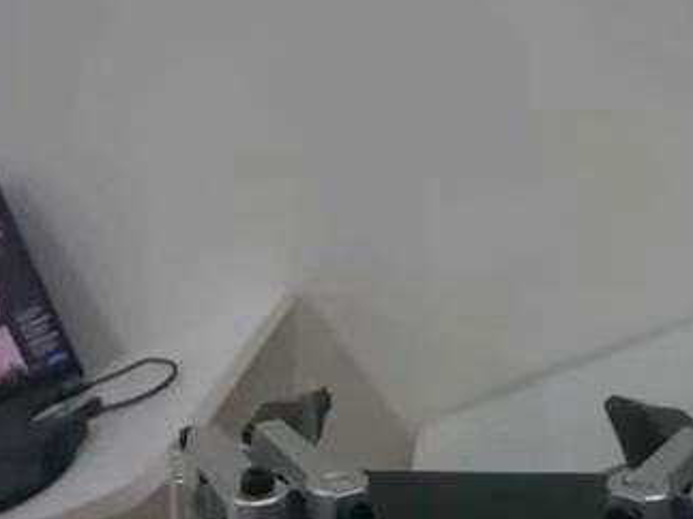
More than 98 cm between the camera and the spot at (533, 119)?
no
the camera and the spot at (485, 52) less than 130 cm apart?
yes
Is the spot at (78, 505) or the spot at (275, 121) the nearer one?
spot at (78, 505)
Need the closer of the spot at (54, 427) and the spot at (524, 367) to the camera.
spot at (54, 427)
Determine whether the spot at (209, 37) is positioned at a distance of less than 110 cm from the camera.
yes
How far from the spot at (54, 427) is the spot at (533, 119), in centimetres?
48.6
